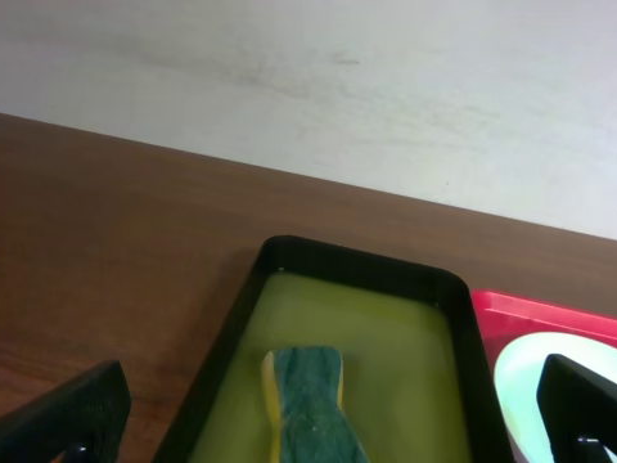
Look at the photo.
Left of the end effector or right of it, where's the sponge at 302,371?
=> Left
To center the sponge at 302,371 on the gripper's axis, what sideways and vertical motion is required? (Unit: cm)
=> Left 2 centimeters; down 14 centimeters
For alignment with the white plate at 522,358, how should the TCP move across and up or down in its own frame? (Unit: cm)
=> Right 15 centimeters; down 17 centimeters
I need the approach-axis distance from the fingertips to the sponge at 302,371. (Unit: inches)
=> 6 inches
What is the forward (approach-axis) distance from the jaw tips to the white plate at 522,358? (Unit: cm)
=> 19 centimeters
